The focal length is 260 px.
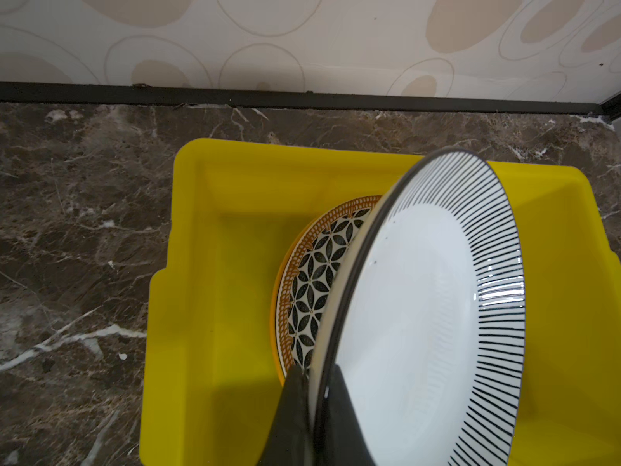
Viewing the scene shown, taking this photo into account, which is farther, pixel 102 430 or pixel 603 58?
pixel 603 58

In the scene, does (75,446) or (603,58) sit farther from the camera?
(603,58)

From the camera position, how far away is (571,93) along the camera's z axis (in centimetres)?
44.6

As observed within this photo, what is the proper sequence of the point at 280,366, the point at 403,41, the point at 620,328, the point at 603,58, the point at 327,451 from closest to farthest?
the point at 327,451 → the point at 280,366 → the point at 620,328 → the point at 403,41 → the point at 603,58

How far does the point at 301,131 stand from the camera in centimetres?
30.0

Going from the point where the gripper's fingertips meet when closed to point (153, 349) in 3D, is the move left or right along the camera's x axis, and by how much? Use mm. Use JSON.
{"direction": "left", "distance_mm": 81}

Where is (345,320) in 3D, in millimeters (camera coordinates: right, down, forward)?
(10, 24, 76)

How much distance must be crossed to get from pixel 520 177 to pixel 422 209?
0.525 feet

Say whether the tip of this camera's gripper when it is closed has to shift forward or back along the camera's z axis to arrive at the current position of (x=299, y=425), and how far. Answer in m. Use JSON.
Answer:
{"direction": "back", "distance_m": 0.026}

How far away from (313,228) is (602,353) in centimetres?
27.9

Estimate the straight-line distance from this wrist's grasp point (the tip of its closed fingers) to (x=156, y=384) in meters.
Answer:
0.090

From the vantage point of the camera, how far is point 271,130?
0.292 m

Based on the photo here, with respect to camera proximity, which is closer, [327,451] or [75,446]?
[327,451]

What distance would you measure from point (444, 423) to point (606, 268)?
20.3 cm

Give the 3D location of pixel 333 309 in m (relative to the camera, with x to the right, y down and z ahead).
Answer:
(0.007, 0.021, 0.078)

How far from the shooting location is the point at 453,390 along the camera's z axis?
0.177 meters

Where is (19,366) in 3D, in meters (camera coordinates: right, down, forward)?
(-0.217, 0.093, 0.197)

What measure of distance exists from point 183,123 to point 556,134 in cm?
53.9

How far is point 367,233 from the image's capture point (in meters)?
0.085

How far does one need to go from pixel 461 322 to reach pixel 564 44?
0.414 metres

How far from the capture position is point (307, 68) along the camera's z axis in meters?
0.312

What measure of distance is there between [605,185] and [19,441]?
737mm

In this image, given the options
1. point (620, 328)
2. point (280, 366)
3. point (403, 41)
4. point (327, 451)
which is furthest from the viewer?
point (403, 41)

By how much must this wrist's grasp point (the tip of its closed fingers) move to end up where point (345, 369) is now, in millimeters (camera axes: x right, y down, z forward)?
(16, 8, 26)

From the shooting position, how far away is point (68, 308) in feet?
0.697

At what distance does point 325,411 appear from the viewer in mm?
72

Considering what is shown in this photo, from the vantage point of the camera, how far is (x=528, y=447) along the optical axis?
22.8cm
